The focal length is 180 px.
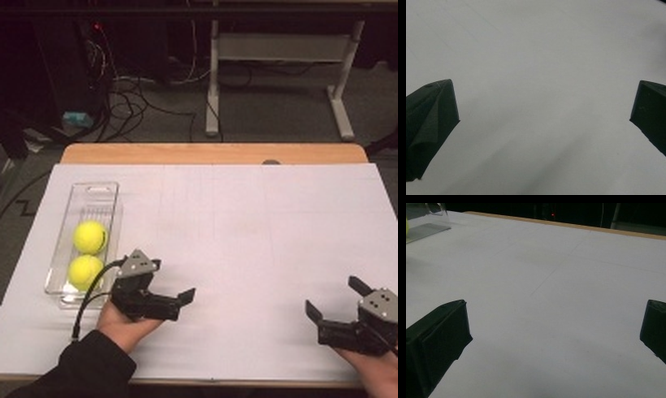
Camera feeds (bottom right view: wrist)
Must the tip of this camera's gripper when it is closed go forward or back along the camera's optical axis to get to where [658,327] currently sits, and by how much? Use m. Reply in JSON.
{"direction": "back", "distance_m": 0.036}

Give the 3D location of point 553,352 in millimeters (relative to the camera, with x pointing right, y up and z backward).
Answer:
(16, -46, -159)

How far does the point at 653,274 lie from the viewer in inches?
10.11

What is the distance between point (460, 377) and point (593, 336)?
123 mm

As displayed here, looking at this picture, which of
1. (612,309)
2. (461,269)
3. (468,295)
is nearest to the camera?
(612,309)

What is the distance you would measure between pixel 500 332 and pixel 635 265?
9.35 inches

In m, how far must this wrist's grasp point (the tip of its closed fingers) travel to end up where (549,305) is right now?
0.096

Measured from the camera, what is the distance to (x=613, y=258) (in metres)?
0.297

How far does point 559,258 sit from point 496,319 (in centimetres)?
16.5

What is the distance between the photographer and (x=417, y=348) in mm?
58

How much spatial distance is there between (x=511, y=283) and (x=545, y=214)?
181.7 centimetres

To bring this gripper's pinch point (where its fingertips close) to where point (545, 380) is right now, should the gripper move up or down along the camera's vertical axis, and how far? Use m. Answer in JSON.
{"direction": "down", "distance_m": 0.057}

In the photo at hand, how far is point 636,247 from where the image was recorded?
33.3 cm

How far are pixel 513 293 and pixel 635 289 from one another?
160 millimetres

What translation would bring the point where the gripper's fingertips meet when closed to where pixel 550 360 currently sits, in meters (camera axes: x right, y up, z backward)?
(0.001, -0.045, -0.040)

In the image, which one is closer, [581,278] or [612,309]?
[612,309]

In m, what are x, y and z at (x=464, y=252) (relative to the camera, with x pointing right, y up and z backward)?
(-0.133, 0.088, -0.328)

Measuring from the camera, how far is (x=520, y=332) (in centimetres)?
17.7

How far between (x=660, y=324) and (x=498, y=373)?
0.120 m

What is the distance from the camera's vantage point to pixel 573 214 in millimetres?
1671

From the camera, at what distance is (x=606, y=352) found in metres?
0.156

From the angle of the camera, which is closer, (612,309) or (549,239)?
(612,309)

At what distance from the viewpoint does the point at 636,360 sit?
5.87 inches

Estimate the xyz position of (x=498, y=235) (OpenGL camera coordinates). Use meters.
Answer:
(-0.083, 0.147, -0.399)

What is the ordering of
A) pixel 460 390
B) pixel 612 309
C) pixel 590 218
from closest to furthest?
pixel 460 390
pixel 612 309
pixel 590 218

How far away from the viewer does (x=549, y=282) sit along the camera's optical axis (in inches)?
9.71

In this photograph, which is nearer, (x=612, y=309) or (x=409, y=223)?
(x=612, y=309)
